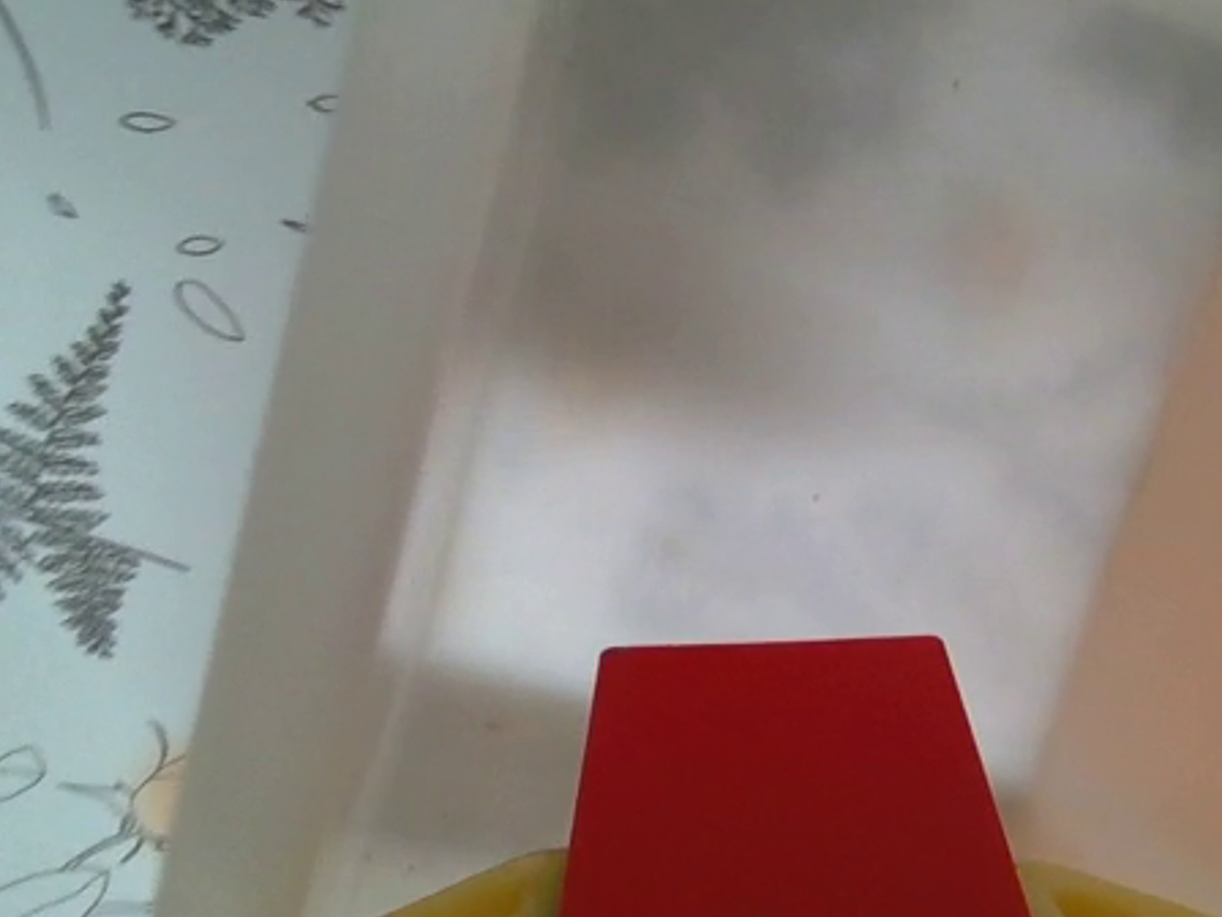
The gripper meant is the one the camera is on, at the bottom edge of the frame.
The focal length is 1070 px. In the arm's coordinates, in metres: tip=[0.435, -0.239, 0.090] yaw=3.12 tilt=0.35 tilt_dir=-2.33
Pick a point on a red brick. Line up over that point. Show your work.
Red brick: at (778, 852)
Spot straight below the gripper: (793, 914)
Error right in the image ≈ -0.005 m
Error up in the image ≈ 0.015 m
Image right, in the arm's axes = (cos(yaw), sin(yaw)) = (cos(3.12), sin(3.12)) = (-1.000, 0.022)
Image up, in the arm's axes = (-sin(yaw), cos(yaw)) = (-0.022, -1.000)
Move = error right × image right + error up × image up = -0.005 × (-1.000, 0.022) + 0.015 × (-0.022, -1.000) = (0.005, -0.015) m
Target = tip + move = (0.435, -0.239) + (0.005, -0.015) = (0.440, -0.254) m
Distance to move = √(0.005² + (-0.015)²) = 0.016 m
Lined up before moving (within 0.02 m)? 0.016 < 0.02, so yes
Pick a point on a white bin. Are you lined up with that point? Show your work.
White bin: at (451, 388)
Spot straight below the gripper: (793, 914)
Error right in the image ≈ -0.030 m
Error up in the image ≈ 0.043 m
Image right, in the arm's axes = (cos(yaw), sin(yaw)) = (cos(3.12), sin(3.12)) = (-1.000, 0.022)
Image up, in the arm's axes = (-sin(yaw), cos(yaw)) = (-0.022, -1.000)
Move = error right × image right + error up × image up = -0.030 × (-1.000, 0.022) + 0.043 × (-0.022, -1.000) = (0.029, -0.044) m
Target = tip + move = (0.435, -0.239) + (0.029, -0.044) = (0.464, -0.283) m
Distance to move = √(0.029² + (-0.044)²) = 0.053 m
Lined up (within 0.02 m)? 0.053 ≥ 0.02, so no
